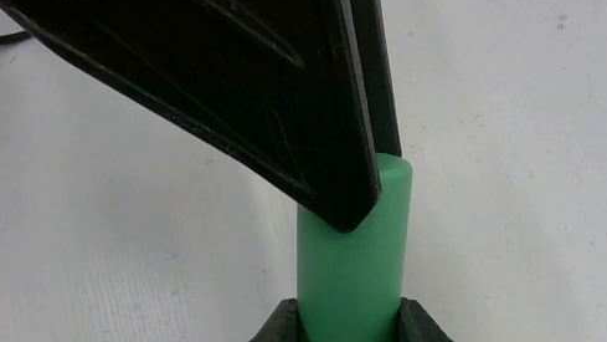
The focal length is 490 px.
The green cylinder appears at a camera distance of 124mm.
